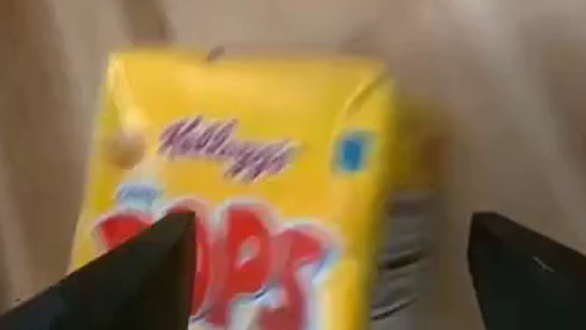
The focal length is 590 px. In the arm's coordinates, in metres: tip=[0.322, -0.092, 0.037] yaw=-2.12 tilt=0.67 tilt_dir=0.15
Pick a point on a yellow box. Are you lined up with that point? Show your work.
Yellow box: at (238, 259)
Going straight down, the gripper lands at: (355, 240)
Gap right in the image: about -0.026 m
Gap up in the image: about -0.004 m
Image right, in the arm's axes = (cos(yaw), sin(yaw)) = (cos(-2.12), sin(-2.12)) = (-0.522, -0.853)
Image up, in the arm's axes = (-sin(yaw), cos(yaw)) = (0.853, -0.522)
Move = gap right * image right + gap up * image up = -0.026 * (-0.522, -0.853) + (-0.004) * (0.853, -0.522) = (0.010, 0.024) m
New position = tip + move = (0.322, -0.092) + (0.010, 0.024) = (0.332, -0.068) m
Length of the move = sqrt(0.010^2 + 0.024^2) = 0.026 m
Lined up (within 0.02 m)? 0.026 >= 0.02, so no
